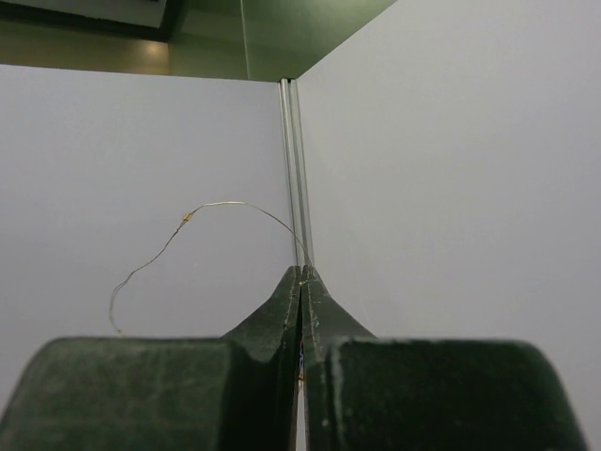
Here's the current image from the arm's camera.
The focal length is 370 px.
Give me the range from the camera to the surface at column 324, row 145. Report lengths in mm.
approximately 681 mm

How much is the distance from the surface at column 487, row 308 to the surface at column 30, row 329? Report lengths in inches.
approximately 26 in

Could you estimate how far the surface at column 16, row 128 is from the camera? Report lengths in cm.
approximately 57 cm

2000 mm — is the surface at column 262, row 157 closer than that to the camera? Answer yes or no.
yes

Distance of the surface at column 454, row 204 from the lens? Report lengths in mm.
approximately 446 mm

